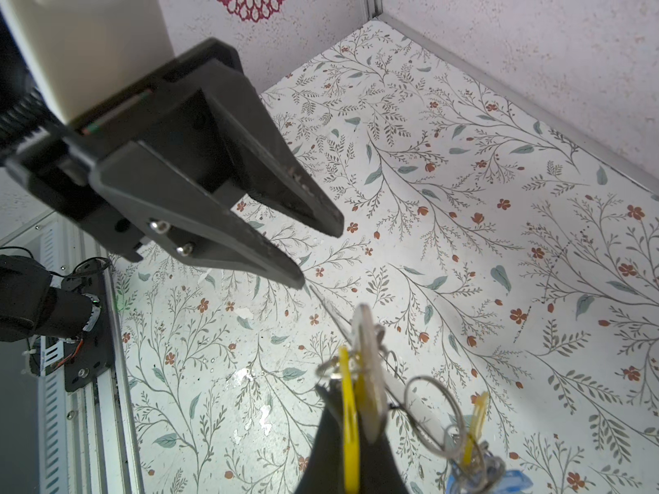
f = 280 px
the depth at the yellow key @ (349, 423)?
I'd say 7.3 cm.

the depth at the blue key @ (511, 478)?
I'd say 25.4 cm.

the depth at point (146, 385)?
I'd say 40.8 cm.

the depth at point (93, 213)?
I'd say 12.7 cm.

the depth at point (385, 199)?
I'd say 41.6 cm.

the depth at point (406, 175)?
I'd say 42.3 cm.

